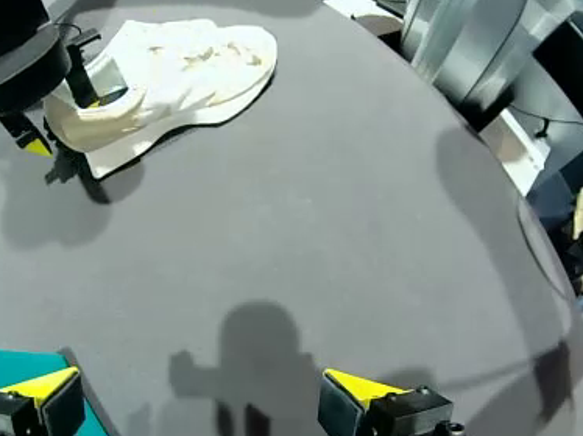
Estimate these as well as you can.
[request] Say the depth of the spot at pixel (404, 374). A rough figure will do. Spell it out.
[reply] Two hundred ninety-five millimetres.
[request] Find the depth of the spot at pixel (145, 225). A rough figure will do. Spell it out.
[reply] Three hundred seven millimetres.
[request] What is the direct line distance between the spot at pixel (476, 421) and the spot at pixel (98, 103)? A rough figure will do. Spell it out.
[reply] Five hundred thirty-six millimetres.
[request] what is distance of the spot at pixel (98, 103) to the camera
A rough figure will do. Spell it out.
[reply] Two hundred seventy-six millimetres.
[request] From this vantage point, how far off is the spot at pixel (301, 282)? A rough figure will do. Spell it out.
[reply] Three hundred thirteen millimetres.
[request] Please compute the straight-line distance between the spot at pixel (301, 282) and the spot at pixel (231, 158). A rough figure will do. Spell it out.
[reply] One hundred fifty-three millimetres.
[request] How much distance separates the camera from the spot at pixel (231, 158)? A rough figure will do. Spell it out.
[reply] Three hundred fifty-four millimetres.
[request] Which one's nearer, the spot at pixel (445, 154) or the spot at pixel (476, 421)?
[reply] The spot at pixel (476, 421).
